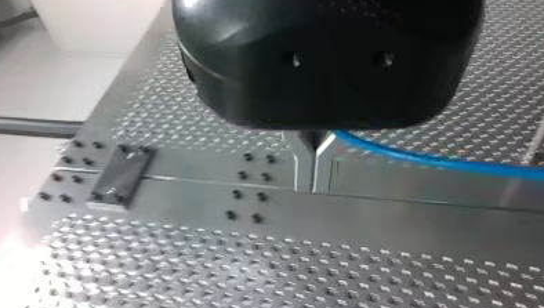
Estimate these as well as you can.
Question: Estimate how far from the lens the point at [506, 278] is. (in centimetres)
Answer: 39.5cm, roughly.

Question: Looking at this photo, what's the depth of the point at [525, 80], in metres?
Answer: Its depth is about 0.584m.

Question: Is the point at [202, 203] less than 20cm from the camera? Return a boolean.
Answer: False

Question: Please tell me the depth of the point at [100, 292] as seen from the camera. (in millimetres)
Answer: It's 432mm away.

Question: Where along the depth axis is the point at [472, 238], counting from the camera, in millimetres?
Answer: Roughly 427mm.

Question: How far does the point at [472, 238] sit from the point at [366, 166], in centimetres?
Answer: It's about 14.1cm.

